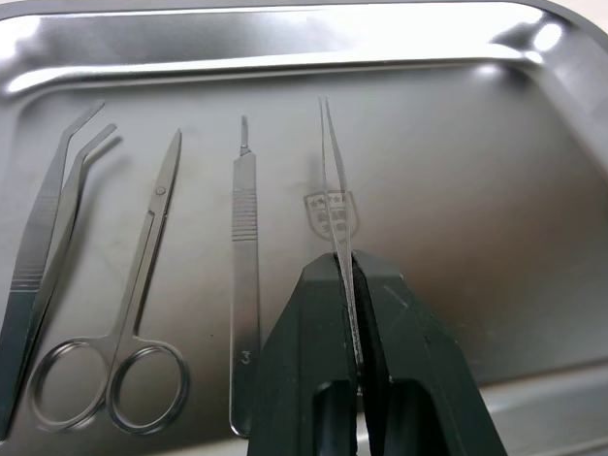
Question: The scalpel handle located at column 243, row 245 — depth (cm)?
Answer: about 11.7 cm

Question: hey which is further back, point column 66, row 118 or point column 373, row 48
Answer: point column 373, row 48

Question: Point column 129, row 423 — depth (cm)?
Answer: about 9.0 cm

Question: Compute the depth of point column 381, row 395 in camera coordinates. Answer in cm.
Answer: about 6.1 cm

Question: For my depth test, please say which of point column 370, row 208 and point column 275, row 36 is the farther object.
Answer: point column 275, row 36

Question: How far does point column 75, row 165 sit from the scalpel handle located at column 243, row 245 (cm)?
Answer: about 7.0 cm

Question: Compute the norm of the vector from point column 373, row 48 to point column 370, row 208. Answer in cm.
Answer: about 8.9 cm

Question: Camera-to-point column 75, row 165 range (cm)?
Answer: about 13.5 cm

